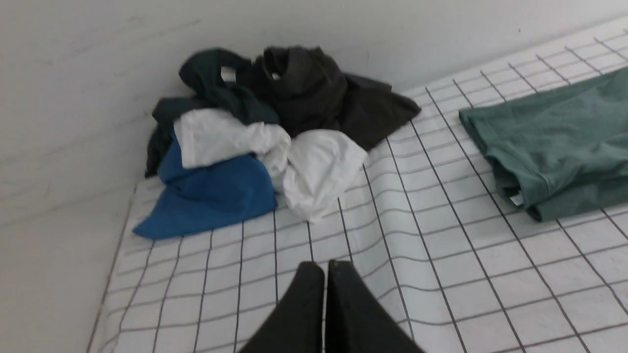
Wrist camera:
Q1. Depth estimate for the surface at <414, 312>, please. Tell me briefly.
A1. 43.7 cm from the camera.

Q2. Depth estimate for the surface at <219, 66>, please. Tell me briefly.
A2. 71.9 cm from the camera.

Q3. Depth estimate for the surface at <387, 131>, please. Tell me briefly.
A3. 69.9 cm from the camera.

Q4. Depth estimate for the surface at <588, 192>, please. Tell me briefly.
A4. 47.3 cm from the camera.

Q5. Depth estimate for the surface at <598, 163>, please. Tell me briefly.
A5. 46.6 cm from the camera.

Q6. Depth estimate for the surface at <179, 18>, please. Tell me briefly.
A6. 70.1 cm from the camera.

